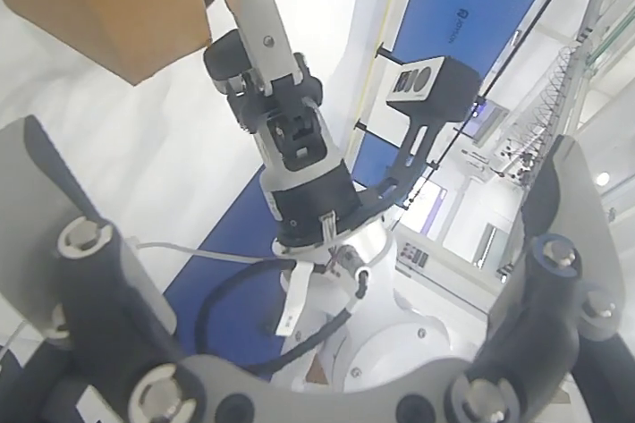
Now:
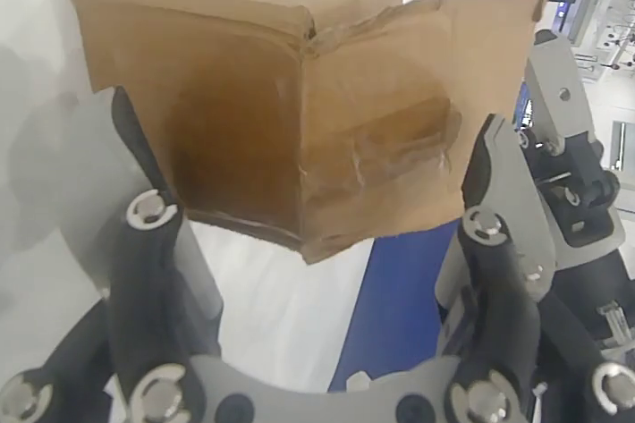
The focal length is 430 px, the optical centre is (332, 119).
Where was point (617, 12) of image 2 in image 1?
[519, 129]
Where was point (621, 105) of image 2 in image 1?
[497, 210]
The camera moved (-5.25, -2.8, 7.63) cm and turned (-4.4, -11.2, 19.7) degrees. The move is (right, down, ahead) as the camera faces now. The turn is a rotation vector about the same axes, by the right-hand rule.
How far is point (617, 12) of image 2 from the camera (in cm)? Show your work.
Match in image 1: (519, 129)
Lens distortion: too large to triangulate
Depth by eye ≈ 586.2 cm
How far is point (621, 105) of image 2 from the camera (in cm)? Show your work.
Match in image 1: (497, 210)
Lens distortion: too large to triangulate
Depth by eye ≈ 617.0 cm
